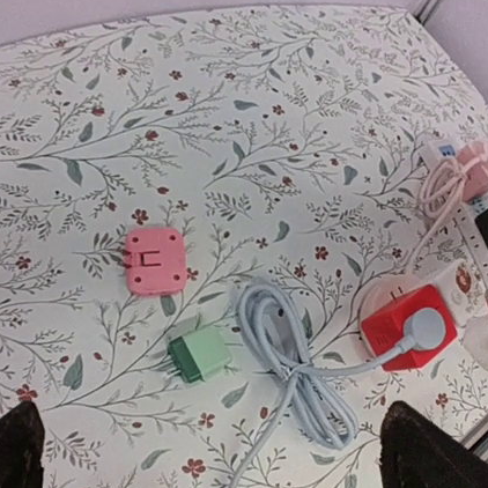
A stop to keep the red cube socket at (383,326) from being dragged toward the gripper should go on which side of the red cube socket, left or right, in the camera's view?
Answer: Left.
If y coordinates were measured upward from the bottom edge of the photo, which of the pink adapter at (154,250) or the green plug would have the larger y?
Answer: The pink adapter.
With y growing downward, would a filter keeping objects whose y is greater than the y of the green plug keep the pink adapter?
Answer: No.
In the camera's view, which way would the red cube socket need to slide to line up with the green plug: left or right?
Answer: Left.
